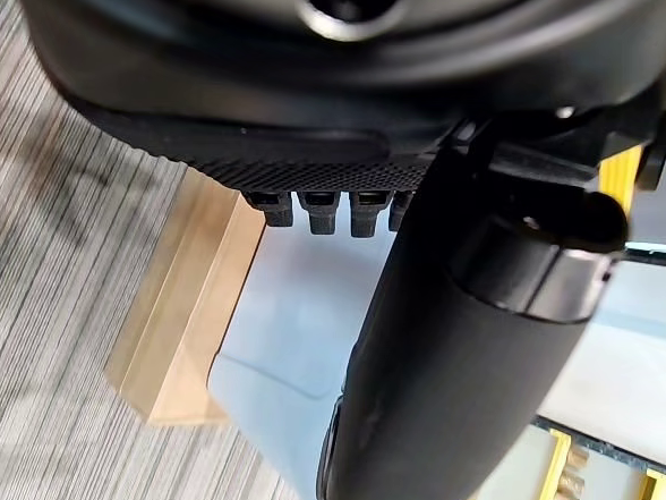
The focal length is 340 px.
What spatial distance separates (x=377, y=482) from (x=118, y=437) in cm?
74.6

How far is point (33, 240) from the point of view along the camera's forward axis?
49.9cm

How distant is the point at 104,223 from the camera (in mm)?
560

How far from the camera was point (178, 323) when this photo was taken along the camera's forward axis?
49.2cm

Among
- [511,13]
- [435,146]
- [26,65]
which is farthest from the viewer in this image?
[26,65]

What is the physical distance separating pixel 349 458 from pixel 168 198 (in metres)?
0.627

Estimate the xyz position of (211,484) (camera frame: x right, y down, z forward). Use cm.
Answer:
(-29.6, 57.0, 83.0)

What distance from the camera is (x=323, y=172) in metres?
0.090

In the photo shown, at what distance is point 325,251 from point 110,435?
54.9 cm

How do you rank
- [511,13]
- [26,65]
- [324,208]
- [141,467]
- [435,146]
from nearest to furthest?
[511,13]
[435,146]
[324,208]
[26,65]
[141,467]

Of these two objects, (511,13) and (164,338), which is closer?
(511,13)

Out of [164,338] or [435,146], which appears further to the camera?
[164,338]

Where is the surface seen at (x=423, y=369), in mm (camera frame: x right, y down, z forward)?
(16, 22, 61)

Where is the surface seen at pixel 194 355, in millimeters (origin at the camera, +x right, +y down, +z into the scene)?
(-201, 153, 500)

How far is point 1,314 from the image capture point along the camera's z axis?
1.594 ft

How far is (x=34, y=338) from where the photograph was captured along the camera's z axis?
0.518 metres

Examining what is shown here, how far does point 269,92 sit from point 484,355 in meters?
0.052

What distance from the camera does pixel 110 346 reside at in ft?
1.953

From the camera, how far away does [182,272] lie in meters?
0.516

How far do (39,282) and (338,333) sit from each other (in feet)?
1.489

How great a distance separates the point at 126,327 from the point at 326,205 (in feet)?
1.726

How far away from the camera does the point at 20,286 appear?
19.57 inches
